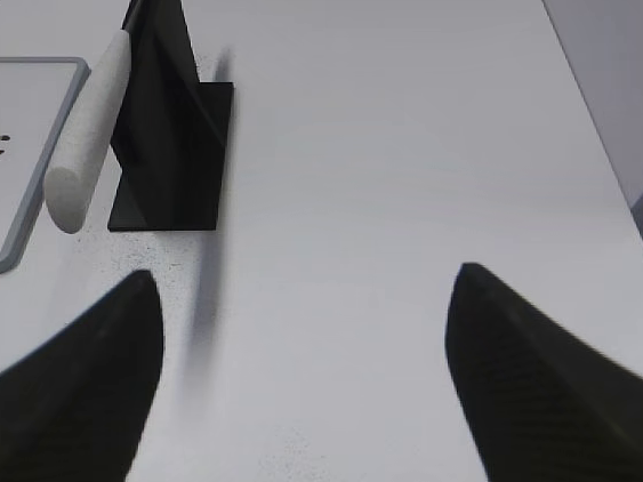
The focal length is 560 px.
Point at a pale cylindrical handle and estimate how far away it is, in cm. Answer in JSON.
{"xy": [74, 168], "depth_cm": 25.2}
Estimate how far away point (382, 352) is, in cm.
34.6
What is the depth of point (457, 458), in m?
0.310
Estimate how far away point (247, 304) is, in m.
0.367
